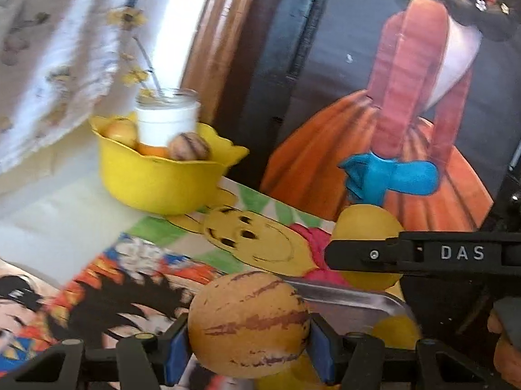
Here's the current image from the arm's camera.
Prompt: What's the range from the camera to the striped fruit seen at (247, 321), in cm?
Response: Its depth is about 11.6 cm.

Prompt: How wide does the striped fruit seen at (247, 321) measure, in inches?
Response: It measures about 1.8 in.

